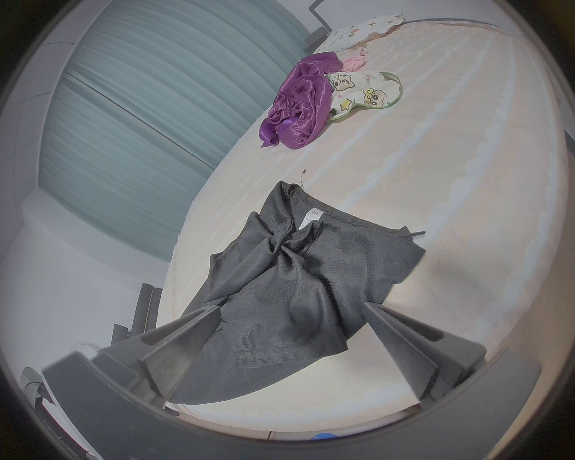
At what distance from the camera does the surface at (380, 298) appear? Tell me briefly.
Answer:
Roughly 0.092 m.
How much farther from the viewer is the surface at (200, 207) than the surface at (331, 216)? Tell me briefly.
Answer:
Estimated 0.616 m.
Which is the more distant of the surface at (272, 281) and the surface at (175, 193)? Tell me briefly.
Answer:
The surface at (175, 193) is the farther one.
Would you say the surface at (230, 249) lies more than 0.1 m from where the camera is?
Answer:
yes
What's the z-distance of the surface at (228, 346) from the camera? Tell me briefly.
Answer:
Its depth is about 0.151 m.
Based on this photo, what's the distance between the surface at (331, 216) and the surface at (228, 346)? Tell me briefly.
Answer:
I get 0.191 m.
